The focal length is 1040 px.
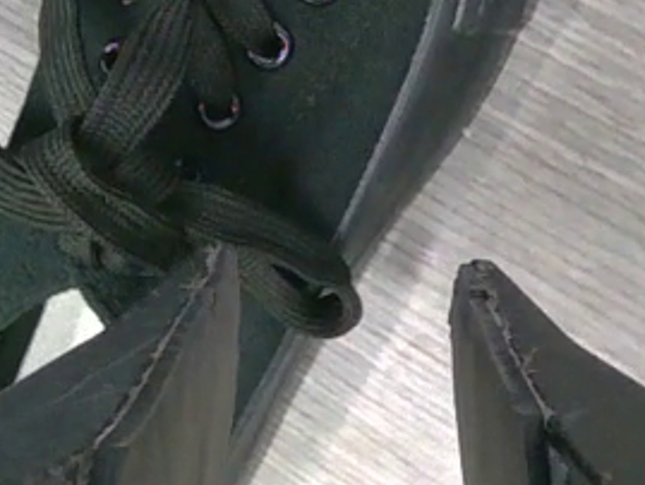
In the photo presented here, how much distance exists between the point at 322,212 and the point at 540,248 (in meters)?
0.050

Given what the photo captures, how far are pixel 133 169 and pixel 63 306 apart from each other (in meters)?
0.048

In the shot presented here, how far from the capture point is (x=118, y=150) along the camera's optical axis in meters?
0.184

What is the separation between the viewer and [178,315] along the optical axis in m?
0.114

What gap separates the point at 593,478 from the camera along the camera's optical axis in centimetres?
7.0

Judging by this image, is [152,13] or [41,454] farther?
[152,13]

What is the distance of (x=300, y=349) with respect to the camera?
22.7cm

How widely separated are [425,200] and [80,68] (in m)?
0.081

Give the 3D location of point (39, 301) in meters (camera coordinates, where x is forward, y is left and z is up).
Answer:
(0.210, 0.056, -0.011)

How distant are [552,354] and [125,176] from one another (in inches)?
4.11

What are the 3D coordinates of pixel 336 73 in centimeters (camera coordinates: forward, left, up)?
(20.0, -0.3, 3.3)

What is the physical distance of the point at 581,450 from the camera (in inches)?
3.10

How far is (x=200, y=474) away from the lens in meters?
0.120

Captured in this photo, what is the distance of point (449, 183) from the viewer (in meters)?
0.230

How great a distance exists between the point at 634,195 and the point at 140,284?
0.335ft

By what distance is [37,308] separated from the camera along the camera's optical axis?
0.213 metres

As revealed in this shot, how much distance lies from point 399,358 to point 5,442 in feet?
0.545

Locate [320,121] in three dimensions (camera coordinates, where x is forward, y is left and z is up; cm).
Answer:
(20.4, 0.0, 2.4)

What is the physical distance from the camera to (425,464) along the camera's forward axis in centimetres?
24.3

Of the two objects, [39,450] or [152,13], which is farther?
[152,13]
